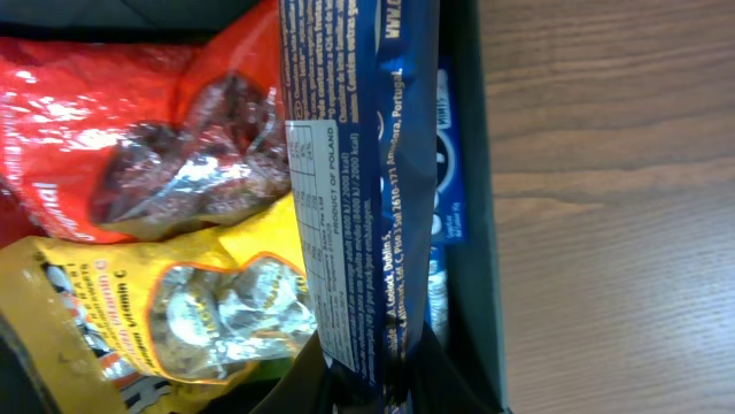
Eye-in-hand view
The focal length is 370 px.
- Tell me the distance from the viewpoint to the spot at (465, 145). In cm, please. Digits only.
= 14.2
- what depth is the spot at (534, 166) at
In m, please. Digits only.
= 0.223
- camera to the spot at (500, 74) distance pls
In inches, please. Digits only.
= 8.3
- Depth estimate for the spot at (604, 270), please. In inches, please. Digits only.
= 9.5
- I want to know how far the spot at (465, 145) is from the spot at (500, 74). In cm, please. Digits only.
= 9.4
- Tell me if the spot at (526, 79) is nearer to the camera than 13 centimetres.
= no
